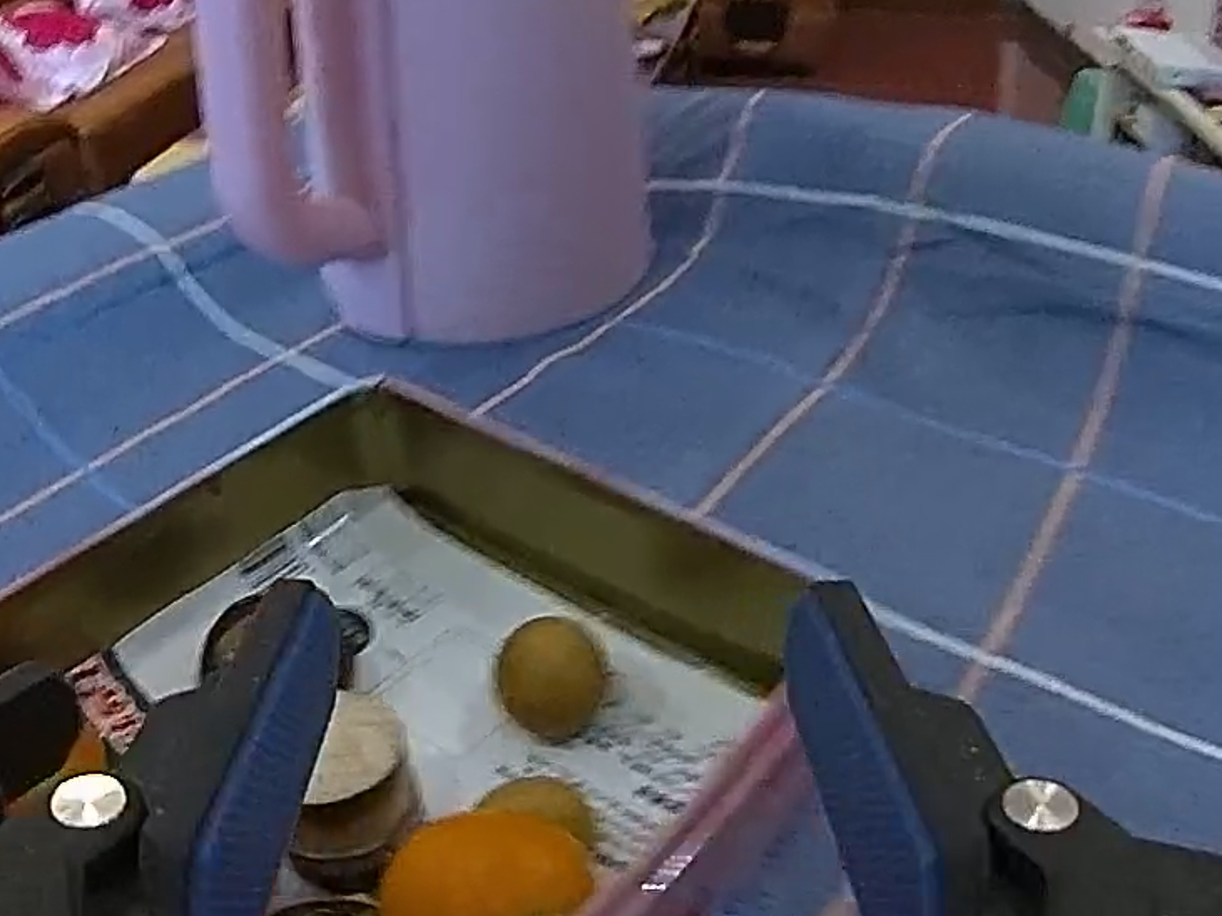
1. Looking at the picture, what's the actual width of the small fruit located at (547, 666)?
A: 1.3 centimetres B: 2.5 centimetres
B
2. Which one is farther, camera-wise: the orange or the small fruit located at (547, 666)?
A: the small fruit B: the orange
A
